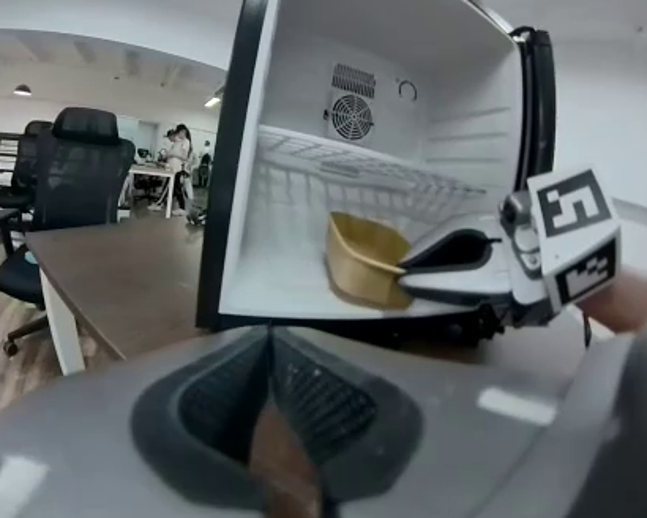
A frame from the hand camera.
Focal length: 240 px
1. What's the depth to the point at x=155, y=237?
It's roughly 45.2cm from the lens.
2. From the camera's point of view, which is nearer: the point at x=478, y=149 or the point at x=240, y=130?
The point at x=240, y=130.
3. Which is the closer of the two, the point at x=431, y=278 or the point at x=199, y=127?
The closer one is the point at x=431, y=278.
